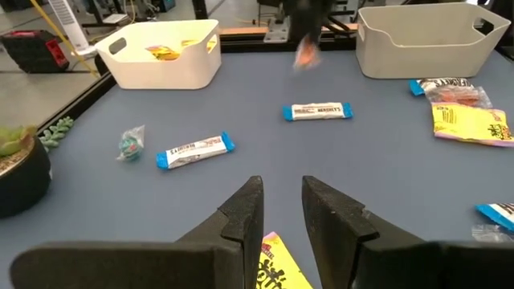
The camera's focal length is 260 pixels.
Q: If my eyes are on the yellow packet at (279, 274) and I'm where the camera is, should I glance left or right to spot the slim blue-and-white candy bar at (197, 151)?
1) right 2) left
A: 2)
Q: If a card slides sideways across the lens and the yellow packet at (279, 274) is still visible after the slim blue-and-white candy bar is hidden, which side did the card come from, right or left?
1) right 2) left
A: 2)
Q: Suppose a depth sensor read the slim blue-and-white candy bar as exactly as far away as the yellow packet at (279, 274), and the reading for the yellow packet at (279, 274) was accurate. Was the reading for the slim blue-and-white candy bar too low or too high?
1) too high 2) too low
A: 2)
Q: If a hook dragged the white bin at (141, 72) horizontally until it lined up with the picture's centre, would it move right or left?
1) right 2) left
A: 1)
